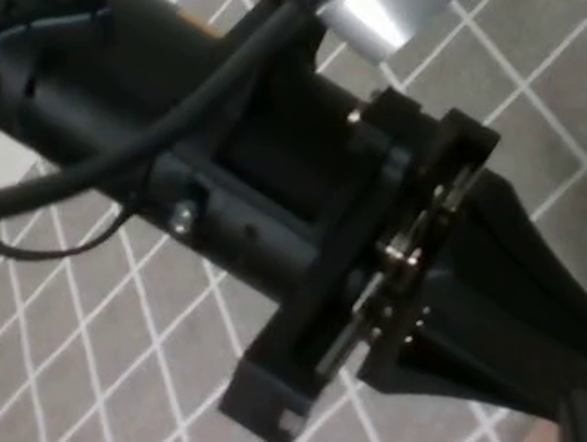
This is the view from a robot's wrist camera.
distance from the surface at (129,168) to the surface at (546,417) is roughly 0.124 m
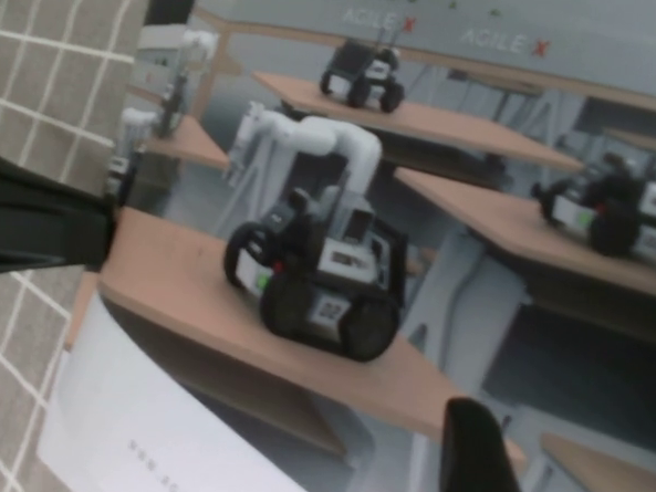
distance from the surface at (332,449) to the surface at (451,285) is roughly 0.051 m
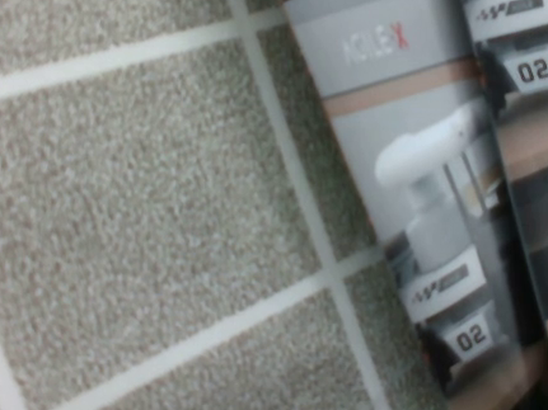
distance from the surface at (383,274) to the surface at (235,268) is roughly 0.023 m
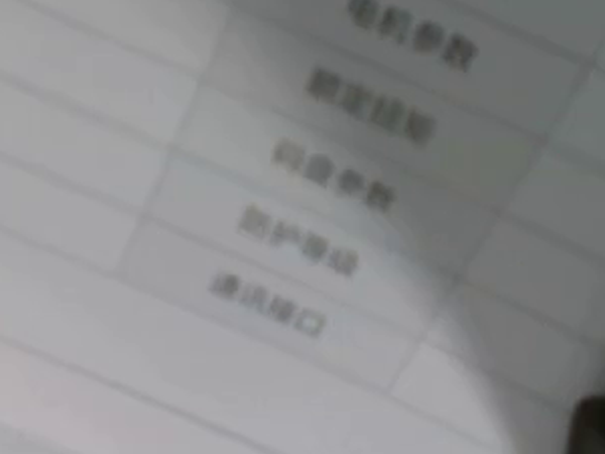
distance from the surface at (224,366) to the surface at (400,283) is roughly 0.021 m
